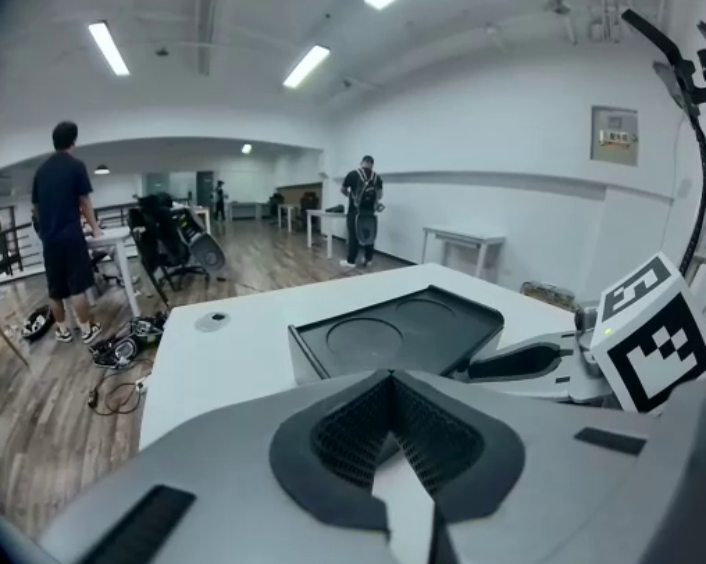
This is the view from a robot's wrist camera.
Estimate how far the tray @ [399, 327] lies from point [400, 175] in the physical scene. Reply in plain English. Just about 3.32 m.
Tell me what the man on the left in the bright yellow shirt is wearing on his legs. Dark shorts, but his shirt is dark navy, not yellow.
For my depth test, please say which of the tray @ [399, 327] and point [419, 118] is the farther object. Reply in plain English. Point [419, 118], by depth.
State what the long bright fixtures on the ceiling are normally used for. Lighting the room
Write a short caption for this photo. Robot gripper at a white table in a workshop
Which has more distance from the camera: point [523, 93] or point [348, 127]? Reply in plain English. My answer is point [348, 127].
